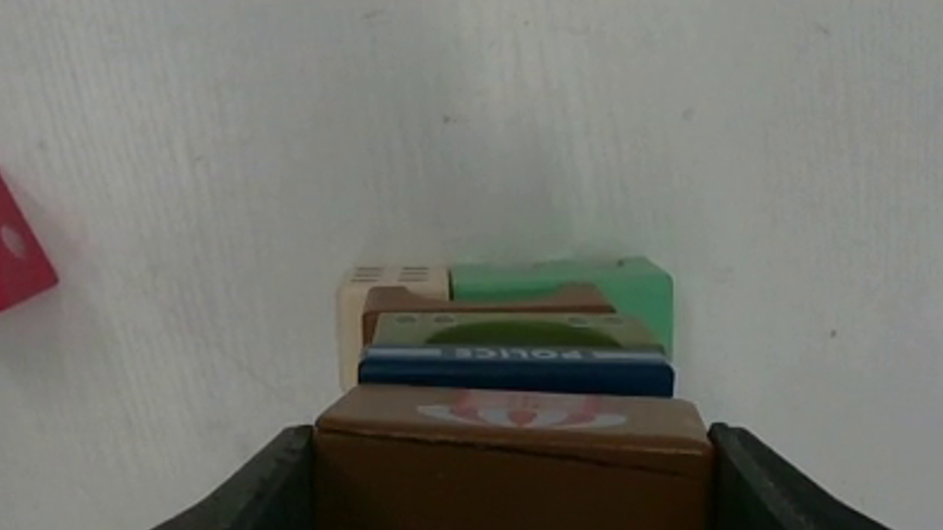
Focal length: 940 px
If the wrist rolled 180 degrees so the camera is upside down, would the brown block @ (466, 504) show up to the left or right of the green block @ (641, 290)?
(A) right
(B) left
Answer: (A) right
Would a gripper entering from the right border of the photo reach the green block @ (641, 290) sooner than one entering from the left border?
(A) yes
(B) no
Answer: (A) yes
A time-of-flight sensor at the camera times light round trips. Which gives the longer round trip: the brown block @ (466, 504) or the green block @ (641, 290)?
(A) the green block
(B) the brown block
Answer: (A) the green block
